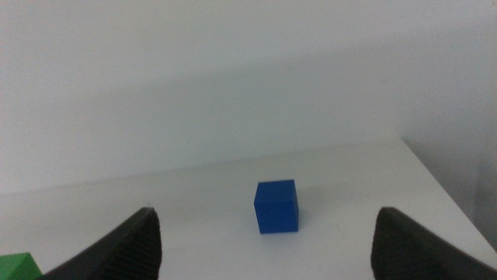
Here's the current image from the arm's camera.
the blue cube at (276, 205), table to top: 5.1 cm
